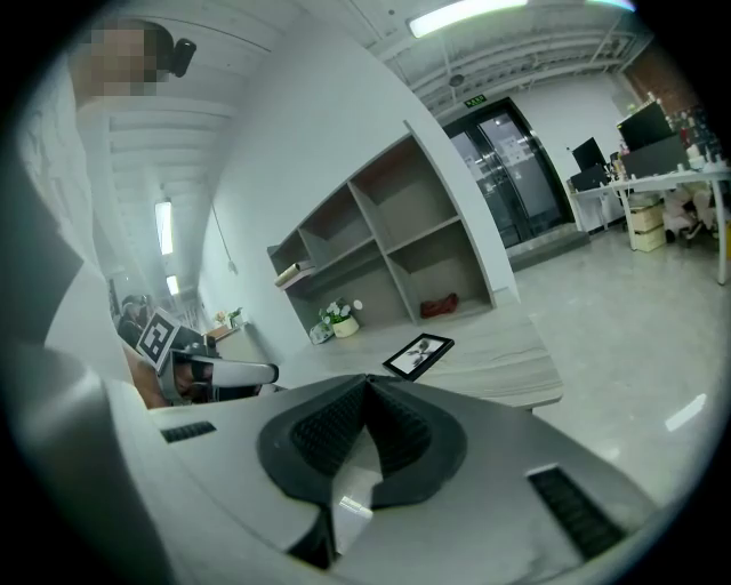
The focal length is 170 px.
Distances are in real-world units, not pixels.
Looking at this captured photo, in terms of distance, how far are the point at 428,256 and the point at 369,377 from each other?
58.1cm

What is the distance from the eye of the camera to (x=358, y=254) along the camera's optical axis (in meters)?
0.744

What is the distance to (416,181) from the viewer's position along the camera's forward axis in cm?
53.3

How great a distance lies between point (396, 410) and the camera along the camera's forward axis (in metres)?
0.073

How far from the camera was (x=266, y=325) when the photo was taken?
1477 mm

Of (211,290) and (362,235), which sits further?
(211,290)

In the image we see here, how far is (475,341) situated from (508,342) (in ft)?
0.253

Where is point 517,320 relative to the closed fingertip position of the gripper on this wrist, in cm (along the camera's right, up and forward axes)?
(36.5, -2.2, 21.6)

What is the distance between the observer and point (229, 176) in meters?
1.143

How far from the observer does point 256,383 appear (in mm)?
161

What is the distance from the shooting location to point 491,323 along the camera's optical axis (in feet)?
1.220

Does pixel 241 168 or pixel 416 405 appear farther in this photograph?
pixel 241 168

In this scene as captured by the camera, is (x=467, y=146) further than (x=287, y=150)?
Yes

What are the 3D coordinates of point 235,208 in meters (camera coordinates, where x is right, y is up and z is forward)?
(-1.122, 0.695, 1.197)

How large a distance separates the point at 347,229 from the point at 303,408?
2.440ft

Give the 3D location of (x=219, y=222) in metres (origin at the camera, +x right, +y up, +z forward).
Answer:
(-1.562, 0.714, 1.445)

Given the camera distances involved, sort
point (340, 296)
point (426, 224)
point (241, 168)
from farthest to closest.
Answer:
point (241, 168), point (340, 296), point (426, 224)

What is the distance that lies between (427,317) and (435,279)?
0.476ft

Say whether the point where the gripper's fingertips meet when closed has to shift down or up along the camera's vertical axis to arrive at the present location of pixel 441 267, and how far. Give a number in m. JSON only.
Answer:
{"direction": "up", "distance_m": 0.130}

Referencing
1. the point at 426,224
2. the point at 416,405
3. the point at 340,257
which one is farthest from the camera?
the point at 340,257

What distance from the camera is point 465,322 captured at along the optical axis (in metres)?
0.444

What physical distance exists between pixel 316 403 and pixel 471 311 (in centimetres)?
54.6

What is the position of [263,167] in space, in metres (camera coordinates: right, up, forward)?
(-0.671, 0.798, 0.889)

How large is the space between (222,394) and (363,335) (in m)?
0.614

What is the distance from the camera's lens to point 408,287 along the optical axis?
608mm

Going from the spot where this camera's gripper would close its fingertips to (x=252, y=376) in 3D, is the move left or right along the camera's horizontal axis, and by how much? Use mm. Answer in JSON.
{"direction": "left", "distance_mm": 120}

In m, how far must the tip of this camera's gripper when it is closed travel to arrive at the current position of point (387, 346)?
0.460
